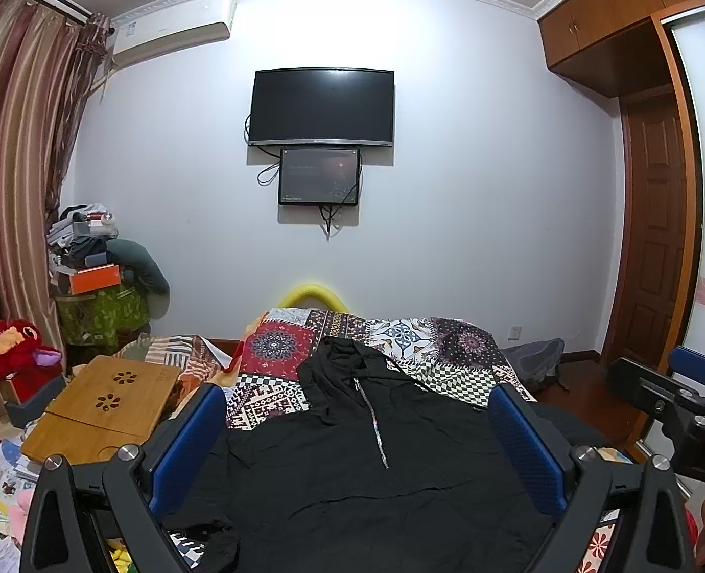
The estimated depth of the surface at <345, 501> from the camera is 0.33 m.
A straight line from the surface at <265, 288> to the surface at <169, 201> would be 0.73 m long.
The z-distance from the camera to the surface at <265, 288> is 1.59 m.
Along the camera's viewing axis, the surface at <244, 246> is 1.53 m out.
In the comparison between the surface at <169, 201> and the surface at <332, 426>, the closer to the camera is the surface at <332, 426>.
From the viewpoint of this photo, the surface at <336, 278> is 1.60 m away.
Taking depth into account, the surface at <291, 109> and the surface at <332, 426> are 1.42 m apart.
